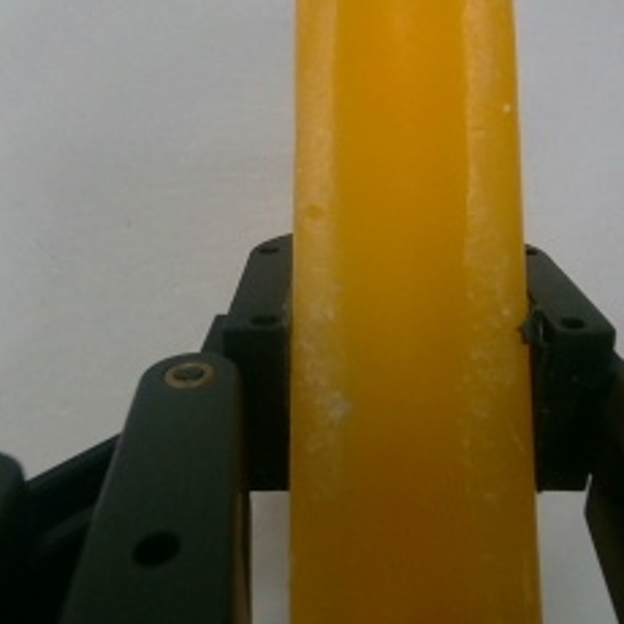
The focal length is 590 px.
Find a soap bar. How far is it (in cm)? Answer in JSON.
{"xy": [413, 446], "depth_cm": 7.7}
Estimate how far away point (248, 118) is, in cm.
15.5
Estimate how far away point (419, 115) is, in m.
0.085
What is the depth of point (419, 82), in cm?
8.6
